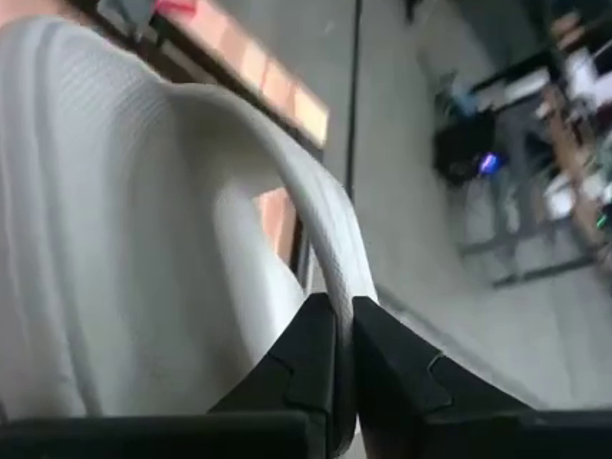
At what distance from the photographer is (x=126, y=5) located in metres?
0.482

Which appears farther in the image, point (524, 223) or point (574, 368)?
point (574, 368)

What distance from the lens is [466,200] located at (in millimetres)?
3818

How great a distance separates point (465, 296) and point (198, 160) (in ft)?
10.956

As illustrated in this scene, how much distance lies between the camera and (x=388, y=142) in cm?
312.2

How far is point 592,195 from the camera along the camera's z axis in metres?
3.131

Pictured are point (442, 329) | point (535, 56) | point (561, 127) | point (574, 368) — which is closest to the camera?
point (442, 329)

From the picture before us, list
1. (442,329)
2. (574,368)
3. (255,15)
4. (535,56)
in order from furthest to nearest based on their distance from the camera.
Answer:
(574,368) → (535,56) → (442,329) → (255,15)

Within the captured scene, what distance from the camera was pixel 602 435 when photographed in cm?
3.5

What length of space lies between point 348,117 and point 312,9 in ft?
2.472

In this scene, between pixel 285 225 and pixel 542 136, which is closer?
pixel 285 225

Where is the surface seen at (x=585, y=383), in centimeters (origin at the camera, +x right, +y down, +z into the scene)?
(282.0, 155.8, 463.1)

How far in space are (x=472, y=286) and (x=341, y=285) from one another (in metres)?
3.517

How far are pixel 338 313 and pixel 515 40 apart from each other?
539.3 cm

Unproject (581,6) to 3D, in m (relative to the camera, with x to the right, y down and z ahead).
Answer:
(2.359, -1.910, 3.960)

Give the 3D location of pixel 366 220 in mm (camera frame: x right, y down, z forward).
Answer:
(337, -47, 2584)

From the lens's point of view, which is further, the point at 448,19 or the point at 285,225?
the point at 448,19

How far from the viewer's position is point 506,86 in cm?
422.9

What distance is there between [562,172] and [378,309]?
3613mm

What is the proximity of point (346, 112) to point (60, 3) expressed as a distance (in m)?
2.455

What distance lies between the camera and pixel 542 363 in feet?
12.854

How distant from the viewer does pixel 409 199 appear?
3.075 metres

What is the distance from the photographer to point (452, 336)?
2.886 m
